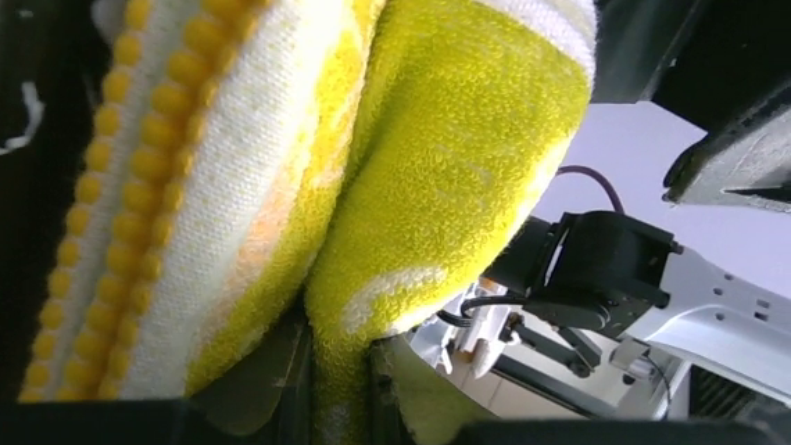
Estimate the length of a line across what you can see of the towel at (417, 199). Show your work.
Actual span ≈ 3.8 cm
Opposite edges: (344, 179), (518, 227)
Span in pixels = √((518 − 344)² + (227 − 179)²) = 180 px
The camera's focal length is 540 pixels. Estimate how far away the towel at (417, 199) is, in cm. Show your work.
Distance = focal length × actual span / span in pixels = 540 × 3.8 / 180 = 11.4 cm
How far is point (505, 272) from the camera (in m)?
0.43
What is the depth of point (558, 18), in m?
0.11
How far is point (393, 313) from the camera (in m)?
0.11
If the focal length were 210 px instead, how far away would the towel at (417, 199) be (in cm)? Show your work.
Distance = focal length × actual span / span in pixels = 210 × 3.8 / 180 = 4.4 cm
